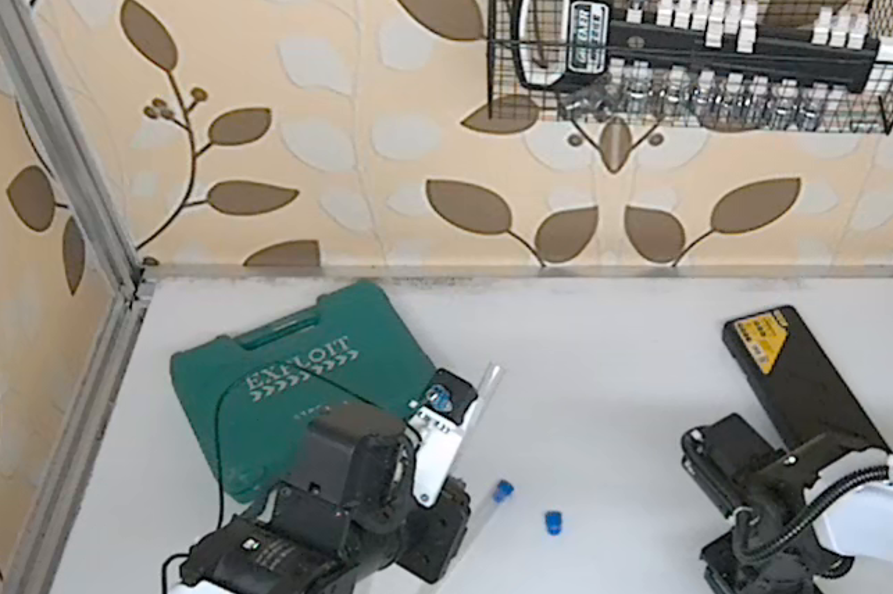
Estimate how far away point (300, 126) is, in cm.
110.7
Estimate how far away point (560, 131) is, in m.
1.12
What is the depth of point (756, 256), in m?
1.24
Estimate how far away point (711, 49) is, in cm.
83.7
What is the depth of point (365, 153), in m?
1.13
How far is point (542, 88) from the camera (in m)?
0.92
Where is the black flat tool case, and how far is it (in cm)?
(792, 380), 110.0 cm
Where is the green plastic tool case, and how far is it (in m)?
(254, 404), 1.050 m
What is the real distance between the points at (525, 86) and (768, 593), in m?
0.49
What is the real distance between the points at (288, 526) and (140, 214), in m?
0.73
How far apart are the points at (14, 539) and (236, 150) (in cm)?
47.4
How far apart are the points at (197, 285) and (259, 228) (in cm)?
10.3
